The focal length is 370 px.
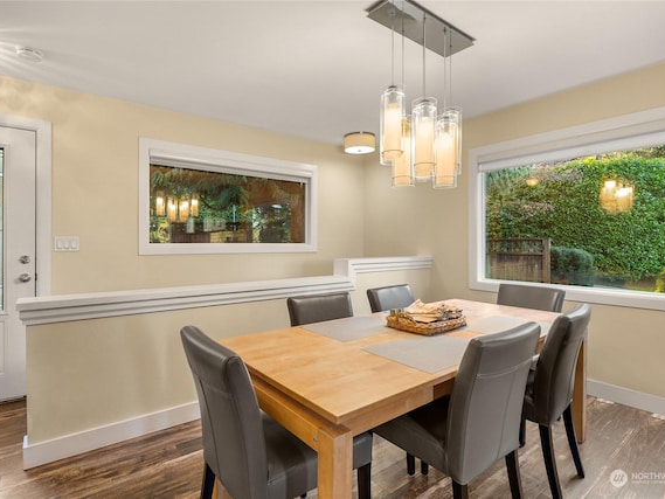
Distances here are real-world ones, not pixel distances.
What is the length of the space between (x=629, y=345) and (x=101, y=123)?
441cm

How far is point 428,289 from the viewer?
13.3 ft

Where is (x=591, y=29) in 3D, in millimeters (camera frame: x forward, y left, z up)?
(2161, -1473, 1250)

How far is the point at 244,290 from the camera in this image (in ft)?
8.58

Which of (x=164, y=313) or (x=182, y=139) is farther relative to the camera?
(x=182, y=139)

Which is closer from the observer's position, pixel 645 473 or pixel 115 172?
pixel 645 473

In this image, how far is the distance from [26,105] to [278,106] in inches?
75.1

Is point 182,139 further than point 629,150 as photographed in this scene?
Yes

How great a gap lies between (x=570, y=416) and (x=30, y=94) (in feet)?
13.5

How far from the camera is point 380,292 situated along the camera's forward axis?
264 cm

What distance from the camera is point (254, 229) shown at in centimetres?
407

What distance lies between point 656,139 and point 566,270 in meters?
1.13

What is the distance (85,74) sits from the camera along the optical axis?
8.57ft

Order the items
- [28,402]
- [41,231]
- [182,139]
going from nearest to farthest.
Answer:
[28,402] → [41,231] → [182,139]

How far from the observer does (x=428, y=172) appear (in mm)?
1903

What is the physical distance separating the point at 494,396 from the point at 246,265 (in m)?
3.00

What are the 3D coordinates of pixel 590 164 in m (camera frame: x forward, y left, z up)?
(3.07, -2.08, 0.69)

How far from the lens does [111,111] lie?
305cm

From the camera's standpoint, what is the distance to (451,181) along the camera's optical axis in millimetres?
2082

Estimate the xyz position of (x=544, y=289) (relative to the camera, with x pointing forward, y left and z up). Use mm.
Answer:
(2612, -1456, -274)

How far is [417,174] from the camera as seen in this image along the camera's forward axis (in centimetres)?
193

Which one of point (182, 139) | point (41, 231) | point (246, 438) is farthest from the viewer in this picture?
point (182, 139)

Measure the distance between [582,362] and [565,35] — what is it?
1.89 m
